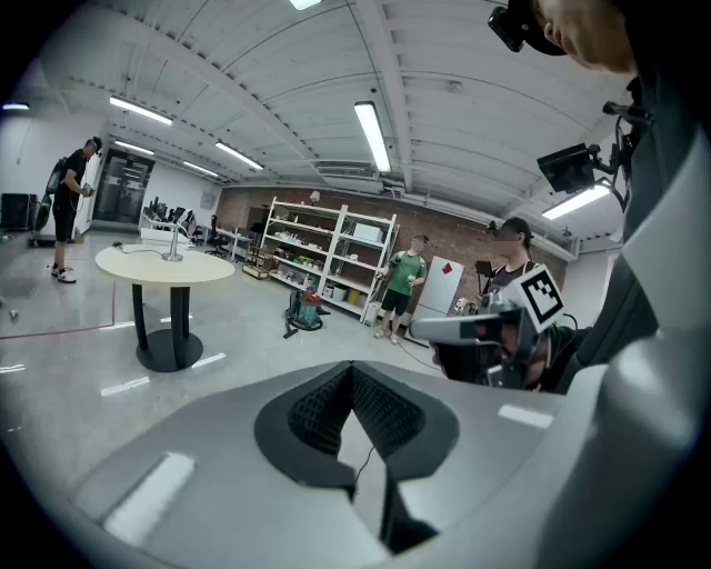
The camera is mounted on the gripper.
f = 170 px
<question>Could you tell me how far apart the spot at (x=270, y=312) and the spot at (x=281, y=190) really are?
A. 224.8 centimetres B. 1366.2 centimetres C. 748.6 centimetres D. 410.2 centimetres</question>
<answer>D. 410.2 centimetres</answer>
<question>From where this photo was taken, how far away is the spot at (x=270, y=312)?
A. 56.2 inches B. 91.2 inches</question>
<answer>B. 91.2 inches</answer>
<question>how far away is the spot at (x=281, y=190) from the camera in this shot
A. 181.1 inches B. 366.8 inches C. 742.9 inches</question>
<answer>A. 181.1 inches</answer>
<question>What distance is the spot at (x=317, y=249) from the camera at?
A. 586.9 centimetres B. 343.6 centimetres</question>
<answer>B. 343.6 centimetres</answer>
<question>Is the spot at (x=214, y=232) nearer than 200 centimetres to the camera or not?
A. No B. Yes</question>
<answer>A. No</answer>
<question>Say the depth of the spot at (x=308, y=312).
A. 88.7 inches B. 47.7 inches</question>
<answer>A. 88.7 inches</answer>
